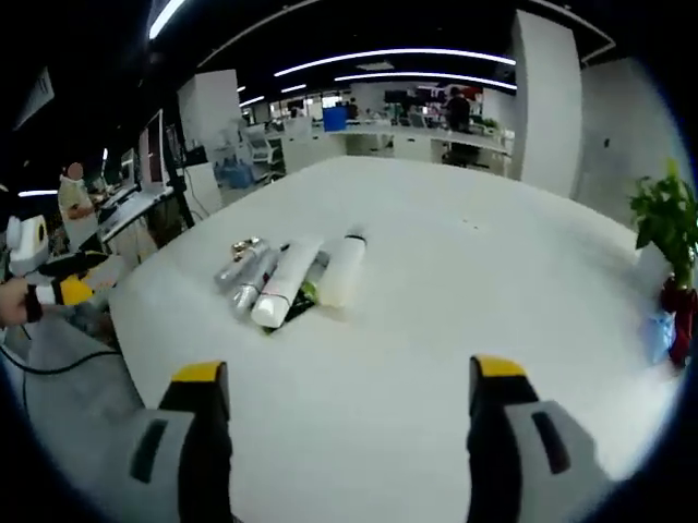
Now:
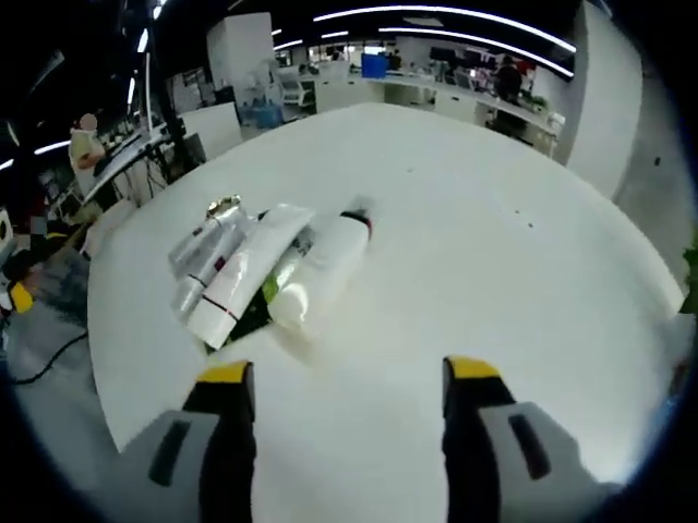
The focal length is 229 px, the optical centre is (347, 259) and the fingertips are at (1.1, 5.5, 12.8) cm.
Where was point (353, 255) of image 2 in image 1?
[359, 263]
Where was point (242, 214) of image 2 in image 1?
[268, 247]
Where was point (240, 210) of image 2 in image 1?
[265, 245]
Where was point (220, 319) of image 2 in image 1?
[281, 306]
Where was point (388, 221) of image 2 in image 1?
[376, 242]
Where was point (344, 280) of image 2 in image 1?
[356, 280]
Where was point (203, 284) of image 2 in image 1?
[256, 289]
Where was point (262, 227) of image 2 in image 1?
[292, 251]
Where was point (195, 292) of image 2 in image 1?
[251, 293]
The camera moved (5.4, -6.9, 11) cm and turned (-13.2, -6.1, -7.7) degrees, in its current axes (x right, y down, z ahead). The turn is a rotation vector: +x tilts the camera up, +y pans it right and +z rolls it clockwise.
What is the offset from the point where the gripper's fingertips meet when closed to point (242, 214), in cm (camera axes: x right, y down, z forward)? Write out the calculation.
Match in image 1: (268, 247)
Lens distortion: too large to triangulate
Depth by eye ~ 29.1 cm
Right of the camera ~ -14.6 cm
Down from the camera ~ -6.4 cm
Offset = (right, down, depth) - fingertips = (-14.6, -6.4, 29.1) - (1.1, 5.5, 12.8) = (-15.7, -11.9, 16.3) cm
Between the fingers? no
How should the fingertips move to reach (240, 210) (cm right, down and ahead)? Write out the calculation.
Match in image 1: (265, 245)
Lens distortion: too large to triangulate
Depth by eye ~ 29.0 cm
Right of the camera ~ -14.9 cm
Down from the camera ~ -6.9 cm
Offset = (right, down, depth) - fingertips = (-14.9, -6.9, 29.0) - (1.1, 5.5, 12.8) = (-16.0, -12.4, 16.2) cm
Between the fingers? no
